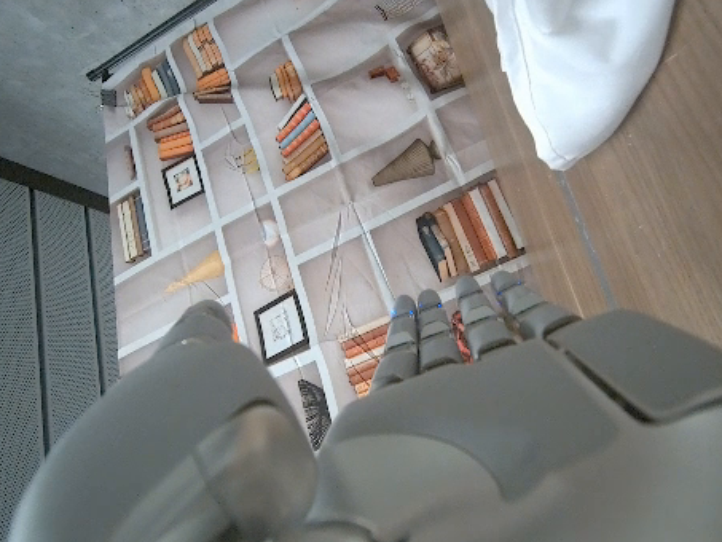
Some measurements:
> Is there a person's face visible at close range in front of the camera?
No, there is not.
> Out of the cloth near column 582, row 64 and point column 391, row 286, which is closer in? Return JSON.
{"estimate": "cloth near column 582, row 64"}
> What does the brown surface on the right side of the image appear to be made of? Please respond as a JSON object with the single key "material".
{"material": "wood"}
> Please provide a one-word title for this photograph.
Bookshelves
